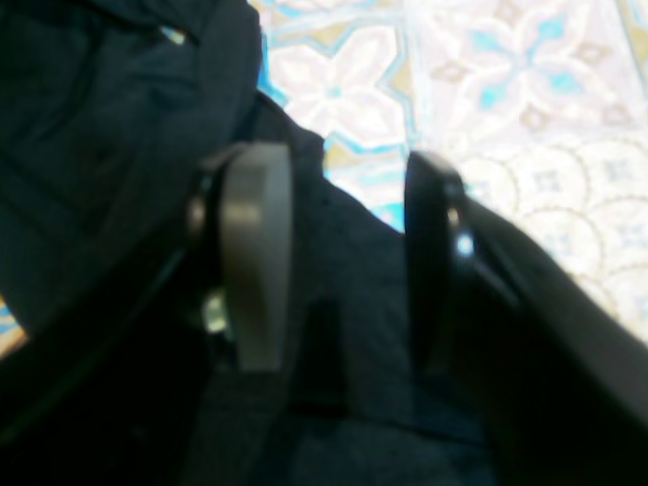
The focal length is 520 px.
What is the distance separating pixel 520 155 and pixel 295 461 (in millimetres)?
149

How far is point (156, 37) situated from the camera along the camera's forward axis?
9.84 inches

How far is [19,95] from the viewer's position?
0.860 ft

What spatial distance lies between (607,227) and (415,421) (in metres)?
0.107

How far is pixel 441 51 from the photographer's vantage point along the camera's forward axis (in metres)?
0.238

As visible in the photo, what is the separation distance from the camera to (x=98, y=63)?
24.6 centimetres

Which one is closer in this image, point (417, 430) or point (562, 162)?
point (417, 430)

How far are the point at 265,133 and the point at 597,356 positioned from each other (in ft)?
0.630

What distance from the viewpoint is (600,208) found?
205mm

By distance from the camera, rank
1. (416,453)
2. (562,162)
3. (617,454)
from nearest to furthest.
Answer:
(617,454)
(416,453)
(562,162)

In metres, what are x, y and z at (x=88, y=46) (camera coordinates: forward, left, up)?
(0.255, 0.116, 0.097)

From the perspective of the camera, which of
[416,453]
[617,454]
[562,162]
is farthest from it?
[562,162]

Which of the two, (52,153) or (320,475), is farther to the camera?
(52,153)

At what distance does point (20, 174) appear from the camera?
0.243 m

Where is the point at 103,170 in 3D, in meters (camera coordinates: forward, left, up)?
(0.224, 0.094, 0.031)

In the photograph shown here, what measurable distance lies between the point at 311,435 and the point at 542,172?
13.8cm

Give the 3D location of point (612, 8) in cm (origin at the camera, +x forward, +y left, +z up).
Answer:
(22.9, -13.1, 10.7)

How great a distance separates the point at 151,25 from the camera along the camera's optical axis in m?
0.252

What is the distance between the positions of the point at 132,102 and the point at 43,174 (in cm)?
5.2

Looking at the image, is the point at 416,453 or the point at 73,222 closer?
the point at 416,453

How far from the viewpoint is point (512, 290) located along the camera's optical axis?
0.075 metres

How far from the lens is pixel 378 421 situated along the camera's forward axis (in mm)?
181

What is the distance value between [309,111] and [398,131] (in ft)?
0.140
